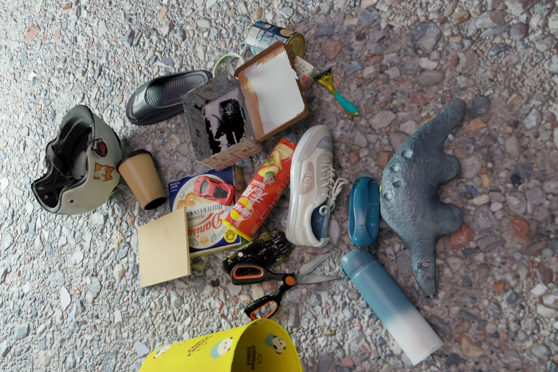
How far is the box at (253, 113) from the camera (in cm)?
98.5
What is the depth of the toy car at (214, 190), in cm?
101.9
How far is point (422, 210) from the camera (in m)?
0.787
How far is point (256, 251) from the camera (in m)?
0.960
